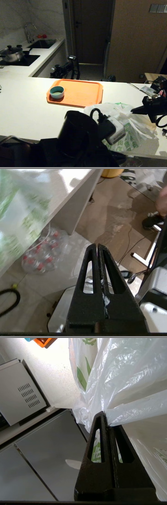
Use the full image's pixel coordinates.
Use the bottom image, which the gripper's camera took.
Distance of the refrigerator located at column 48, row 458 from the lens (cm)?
~89.2 centimetres
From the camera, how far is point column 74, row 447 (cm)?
~96.5 centimetres
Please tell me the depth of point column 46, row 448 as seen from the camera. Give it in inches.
~34.7 inches
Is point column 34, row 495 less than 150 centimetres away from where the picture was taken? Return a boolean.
true
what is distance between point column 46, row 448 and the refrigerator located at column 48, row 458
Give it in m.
~0.062 metres
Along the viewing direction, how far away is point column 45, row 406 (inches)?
~41.8 inches
